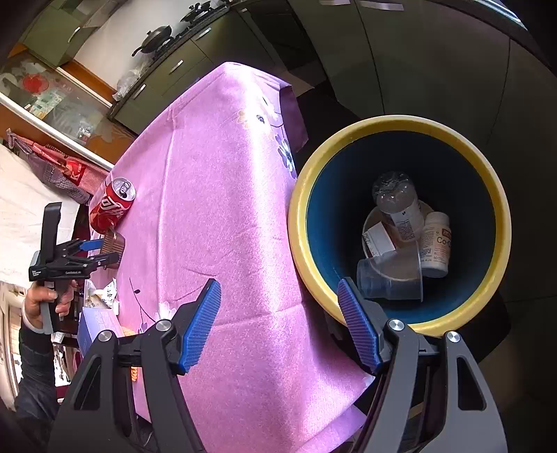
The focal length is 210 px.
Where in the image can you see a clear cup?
(390, 275)

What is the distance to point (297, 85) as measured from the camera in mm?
1238

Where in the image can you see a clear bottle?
[397,205]

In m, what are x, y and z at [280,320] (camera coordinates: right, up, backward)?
(0.003, -0.065, -0.146)

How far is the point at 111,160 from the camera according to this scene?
3.527 feet

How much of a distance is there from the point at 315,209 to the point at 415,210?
0.141 metres

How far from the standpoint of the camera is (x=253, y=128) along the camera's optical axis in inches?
8.92

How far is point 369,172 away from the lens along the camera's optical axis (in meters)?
0.261

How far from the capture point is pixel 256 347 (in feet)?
0.465

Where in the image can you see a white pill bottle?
(435, 244)

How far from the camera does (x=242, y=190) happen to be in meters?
0.196

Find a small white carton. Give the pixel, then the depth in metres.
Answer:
(377, 238), 0.280 metres

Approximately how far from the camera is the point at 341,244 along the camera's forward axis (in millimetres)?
292

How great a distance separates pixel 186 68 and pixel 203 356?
5.864 feet

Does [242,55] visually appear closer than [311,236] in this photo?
No

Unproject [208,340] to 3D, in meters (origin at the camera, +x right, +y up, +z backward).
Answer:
(-0.060, -0.096, -0.164)

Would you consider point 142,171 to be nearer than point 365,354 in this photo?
No

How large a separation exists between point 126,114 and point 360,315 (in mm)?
1963

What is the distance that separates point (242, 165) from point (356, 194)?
0.165 metres

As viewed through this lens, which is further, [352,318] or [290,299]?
[290,299]

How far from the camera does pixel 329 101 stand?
1050 millimetres
